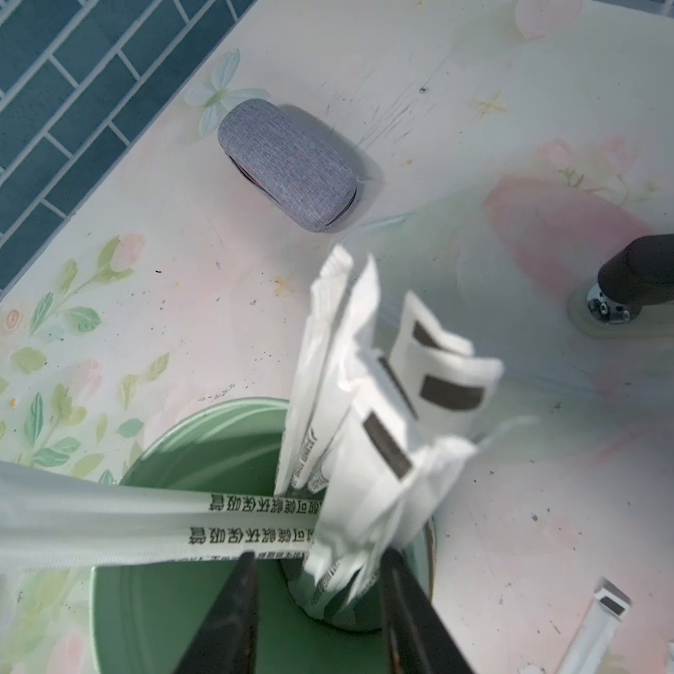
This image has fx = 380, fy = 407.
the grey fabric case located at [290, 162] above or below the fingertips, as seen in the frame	above
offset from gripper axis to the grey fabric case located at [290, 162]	18 mm to the left, 77 mm up
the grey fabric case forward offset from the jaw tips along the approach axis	287 mm
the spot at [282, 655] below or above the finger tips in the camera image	below
